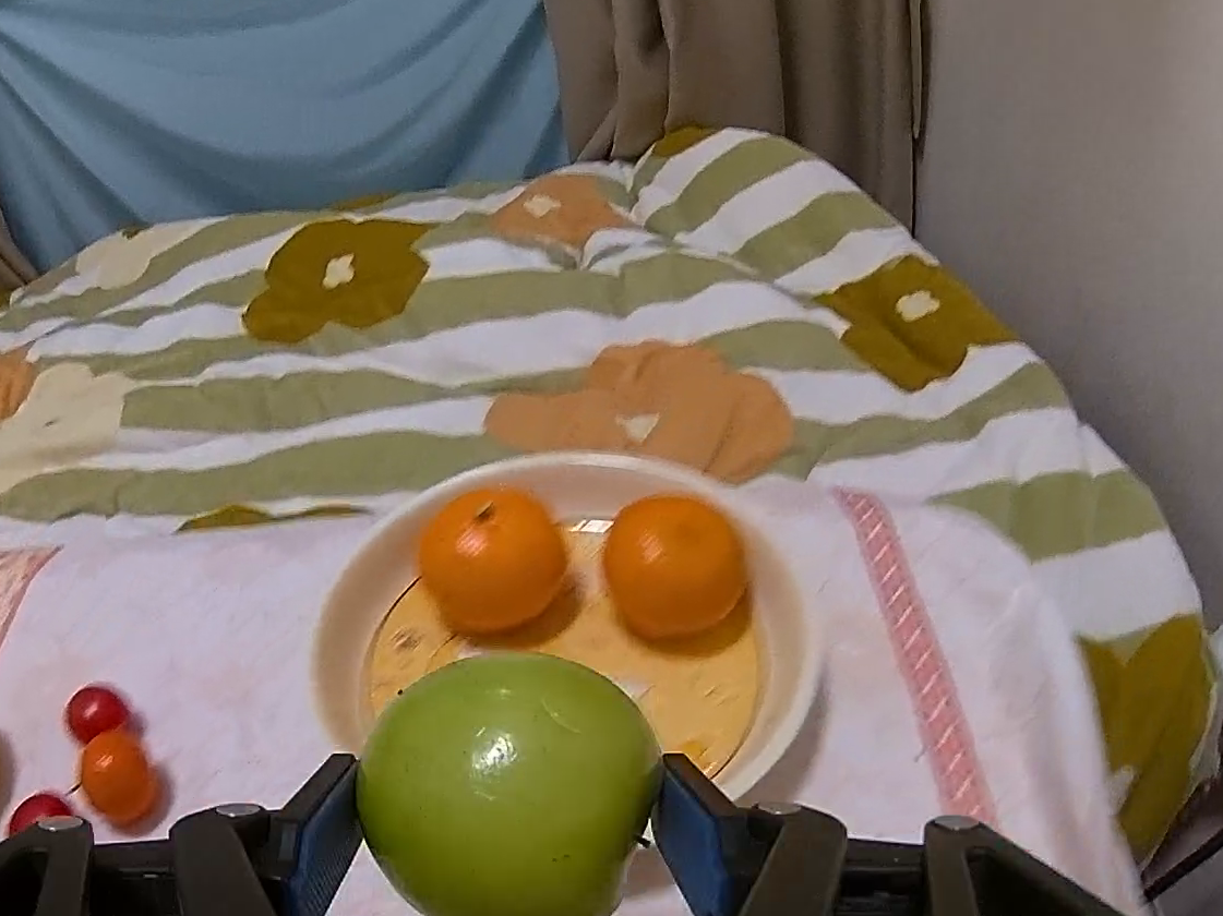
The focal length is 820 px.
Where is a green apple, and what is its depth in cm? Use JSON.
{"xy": [511, 775], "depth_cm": 11.4}
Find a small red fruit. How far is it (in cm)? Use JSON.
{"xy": [93, 712], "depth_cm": 31.8}
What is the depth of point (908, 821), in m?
0.26
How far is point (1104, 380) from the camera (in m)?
0.82
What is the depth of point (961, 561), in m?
0.33
